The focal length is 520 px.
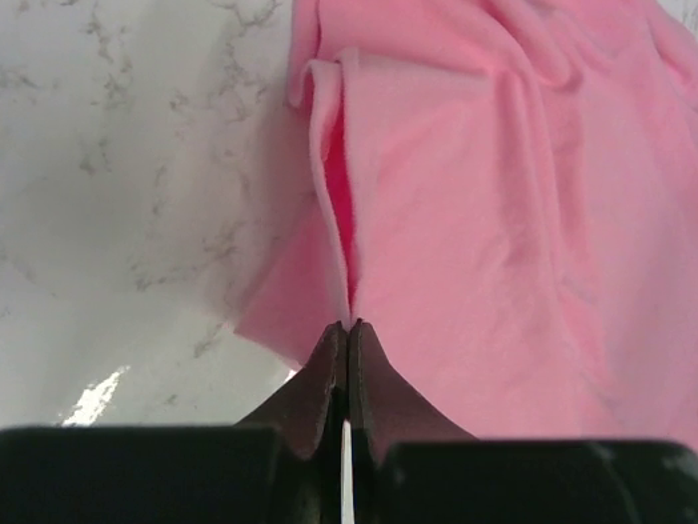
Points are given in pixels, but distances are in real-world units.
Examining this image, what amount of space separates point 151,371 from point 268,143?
0.089 metres

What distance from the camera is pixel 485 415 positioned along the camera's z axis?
0.286 meters

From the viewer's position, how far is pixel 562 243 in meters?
0.308

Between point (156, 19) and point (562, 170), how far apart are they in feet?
0.746

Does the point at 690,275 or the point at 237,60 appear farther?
the point at 690,275

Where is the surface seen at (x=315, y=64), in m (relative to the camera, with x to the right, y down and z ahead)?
(-0.012, -0.072, 0.191)

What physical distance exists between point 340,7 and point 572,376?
261 millimetres

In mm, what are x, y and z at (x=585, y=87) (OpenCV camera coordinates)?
(134, -99, 294)

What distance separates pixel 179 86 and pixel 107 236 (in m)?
0.053

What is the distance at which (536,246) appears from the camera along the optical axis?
0.279 meters

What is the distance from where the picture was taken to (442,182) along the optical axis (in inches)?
9.53

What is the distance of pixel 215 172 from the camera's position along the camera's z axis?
178 mm

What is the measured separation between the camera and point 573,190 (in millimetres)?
303

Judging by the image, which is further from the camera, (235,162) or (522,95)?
(522,95)

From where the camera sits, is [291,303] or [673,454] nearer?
[673,454]

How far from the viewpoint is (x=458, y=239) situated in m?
0.254

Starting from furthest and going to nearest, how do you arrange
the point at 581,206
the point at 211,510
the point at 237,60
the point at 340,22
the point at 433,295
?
the point at 581,206
the point at 433,295
the point at 340,22
the point at 237,60
the point at 211,510

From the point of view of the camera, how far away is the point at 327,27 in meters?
0.198

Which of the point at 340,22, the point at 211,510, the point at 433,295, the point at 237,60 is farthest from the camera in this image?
the point at 433,295

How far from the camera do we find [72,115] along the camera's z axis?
0.149 meters

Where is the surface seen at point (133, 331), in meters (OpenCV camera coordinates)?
(-0.069, 0.022, 0.167)

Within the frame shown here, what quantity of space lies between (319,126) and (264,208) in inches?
1.41

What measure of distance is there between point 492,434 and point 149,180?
0.228 metres
